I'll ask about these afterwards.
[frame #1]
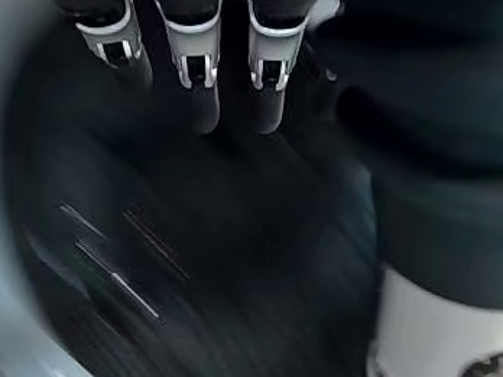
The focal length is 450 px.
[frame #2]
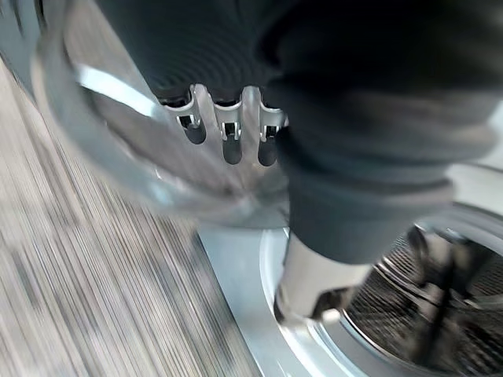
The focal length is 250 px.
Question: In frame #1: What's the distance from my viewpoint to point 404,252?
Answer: About 15.9cm.

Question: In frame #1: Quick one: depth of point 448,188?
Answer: Its depth is about 10.1cm.

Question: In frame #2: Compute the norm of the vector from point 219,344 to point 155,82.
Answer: 58.9cm

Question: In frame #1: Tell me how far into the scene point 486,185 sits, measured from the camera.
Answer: That's 7.3cm.

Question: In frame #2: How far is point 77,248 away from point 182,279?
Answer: Looks like 20.7cm.

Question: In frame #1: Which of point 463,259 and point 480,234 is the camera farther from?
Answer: That would be point 463,259.

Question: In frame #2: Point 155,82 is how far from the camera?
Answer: It's 8.7cm away.

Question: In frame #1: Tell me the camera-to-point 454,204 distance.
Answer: Roughly 7.7cm from the viewpoint.

